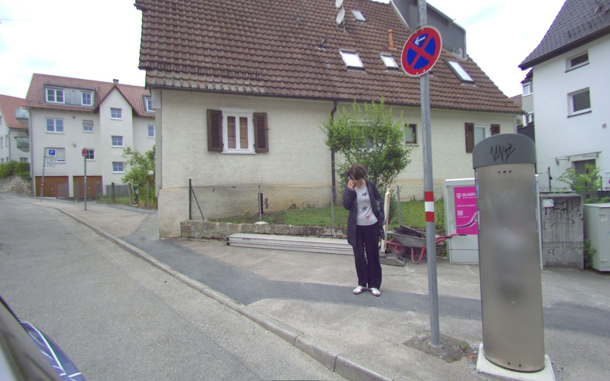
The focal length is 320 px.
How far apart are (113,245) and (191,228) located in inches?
72.3

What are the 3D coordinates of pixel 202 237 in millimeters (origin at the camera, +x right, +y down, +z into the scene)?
(-2437, 1161, 7880)

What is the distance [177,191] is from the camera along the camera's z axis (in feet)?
26.6

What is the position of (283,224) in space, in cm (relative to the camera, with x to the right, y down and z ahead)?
(-39, 79, 722)

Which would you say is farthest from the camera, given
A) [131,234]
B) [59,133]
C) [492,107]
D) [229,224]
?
[59,133]

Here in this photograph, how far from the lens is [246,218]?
7871 millimetres

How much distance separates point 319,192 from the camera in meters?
9.67

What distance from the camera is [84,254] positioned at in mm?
6756

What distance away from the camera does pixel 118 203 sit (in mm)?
17732

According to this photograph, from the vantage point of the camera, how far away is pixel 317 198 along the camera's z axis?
9.66m

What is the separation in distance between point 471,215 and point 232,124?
21.6ft

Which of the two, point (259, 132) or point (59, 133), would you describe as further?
point (59, 133)

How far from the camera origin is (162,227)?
9102 mm

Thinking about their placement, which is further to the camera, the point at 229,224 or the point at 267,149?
the point at 267,149

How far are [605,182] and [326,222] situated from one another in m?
12.5

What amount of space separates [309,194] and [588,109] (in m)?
12.4

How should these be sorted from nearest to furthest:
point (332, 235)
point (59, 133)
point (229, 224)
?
1. point (332, 235)
2. point (229, 224)
3. point (59, 133)

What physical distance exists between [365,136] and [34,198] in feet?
96.1

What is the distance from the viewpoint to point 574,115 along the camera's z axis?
523 inches

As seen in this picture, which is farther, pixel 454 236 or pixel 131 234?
pixel 131 234

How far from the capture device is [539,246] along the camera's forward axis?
5.16 metres

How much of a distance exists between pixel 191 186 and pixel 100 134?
30019 millimetres

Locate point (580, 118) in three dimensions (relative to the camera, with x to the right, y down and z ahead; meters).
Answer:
(11.53, -2.84, 13.05)
